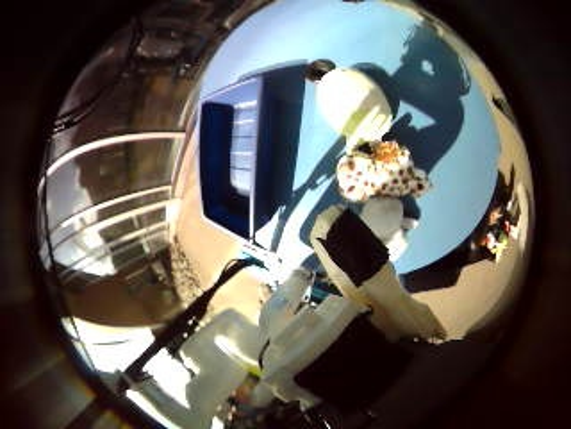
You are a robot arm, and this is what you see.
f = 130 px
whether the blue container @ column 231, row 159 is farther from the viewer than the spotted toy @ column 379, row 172 yep
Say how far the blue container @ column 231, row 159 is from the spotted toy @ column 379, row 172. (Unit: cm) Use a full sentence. The distance from the blue container @ column 231, row 159 to the spotted toy @ column 379, row 172 is 41.4 cm.
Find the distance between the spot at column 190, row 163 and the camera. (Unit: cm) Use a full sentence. The spot at column 190, row 163 lies at roughly 183.8 cm from the camera.
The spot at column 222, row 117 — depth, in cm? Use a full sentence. The distance from the camera to the spot at column 222, row 117 is 35.8 cm.
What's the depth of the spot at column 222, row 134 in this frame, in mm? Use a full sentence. Seen from the camera, the spot at column 222, row 134 lies at a depth of 387 mm.
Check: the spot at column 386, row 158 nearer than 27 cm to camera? yep
